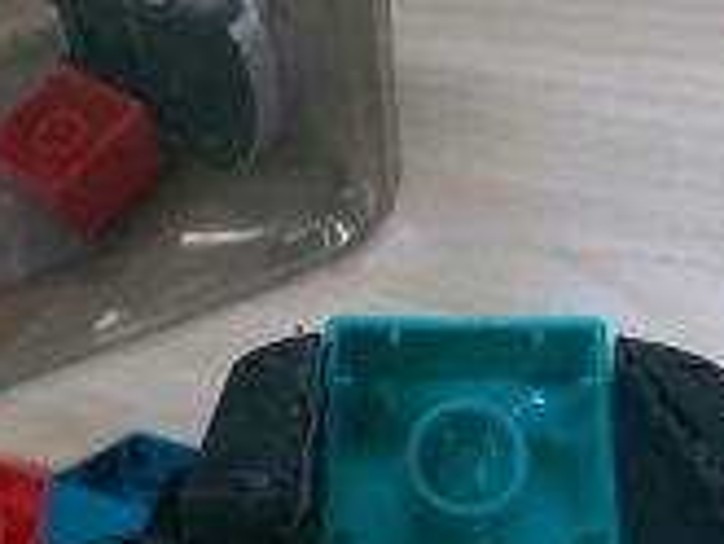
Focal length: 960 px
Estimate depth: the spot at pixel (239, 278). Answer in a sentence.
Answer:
In this image, the depth of the spot at pixel (239, 278) is roughly 0.223 m.
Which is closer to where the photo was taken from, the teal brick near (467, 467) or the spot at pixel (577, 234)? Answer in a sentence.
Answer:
Comparing the teal brick near (467, 467) and the spot at pixel (577, 234), the smaller distance from the camera belongs to the teal brick near (467, 467).
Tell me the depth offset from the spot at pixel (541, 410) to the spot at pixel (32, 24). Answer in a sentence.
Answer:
The depth offset of the spot at pixel (32, 24) relative to the spot at pixel (541, 410) is 0.036 m.
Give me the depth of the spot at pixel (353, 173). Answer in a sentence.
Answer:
The z-distance from the camera to the spot at pixel (353, 173) is 0.208 m.
